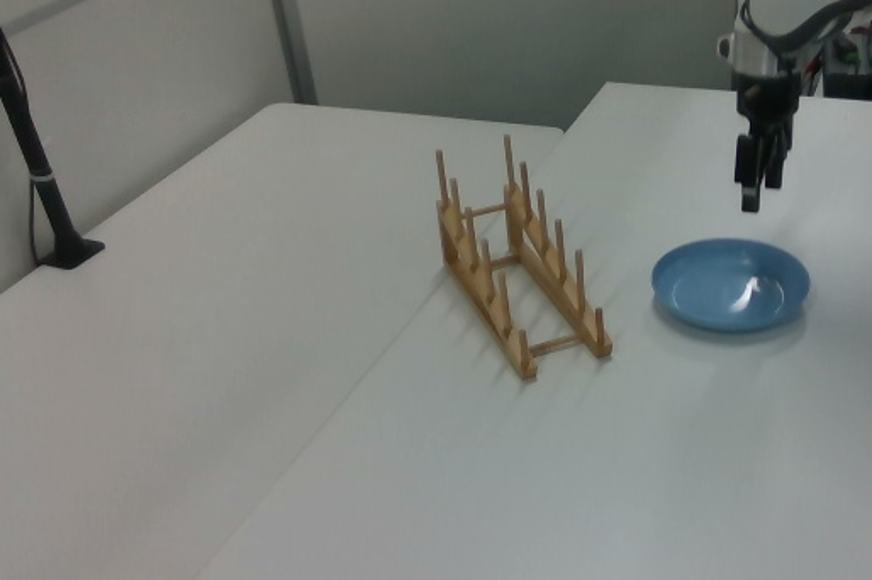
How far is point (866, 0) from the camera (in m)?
1.020
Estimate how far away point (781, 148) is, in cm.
132.4
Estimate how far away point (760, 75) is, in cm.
123.4
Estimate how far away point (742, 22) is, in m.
1.213
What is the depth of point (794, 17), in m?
1.065
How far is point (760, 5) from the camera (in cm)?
108.1
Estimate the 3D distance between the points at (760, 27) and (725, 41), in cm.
19.6
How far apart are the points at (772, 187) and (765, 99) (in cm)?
16.0
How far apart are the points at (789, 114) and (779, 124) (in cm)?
4.8
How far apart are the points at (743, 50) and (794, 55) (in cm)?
5.9
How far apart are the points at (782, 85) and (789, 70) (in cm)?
2.0
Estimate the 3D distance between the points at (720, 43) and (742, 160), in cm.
16.7
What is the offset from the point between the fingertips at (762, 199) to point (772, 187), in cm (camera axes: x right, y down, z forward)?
2.0, -2.1, 3.1
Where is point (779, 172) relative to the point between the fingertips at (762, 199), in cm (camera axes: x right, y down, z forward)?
2.6, -3.8, 1.7
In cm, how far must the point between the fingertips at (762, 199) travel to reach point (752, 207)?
5.7
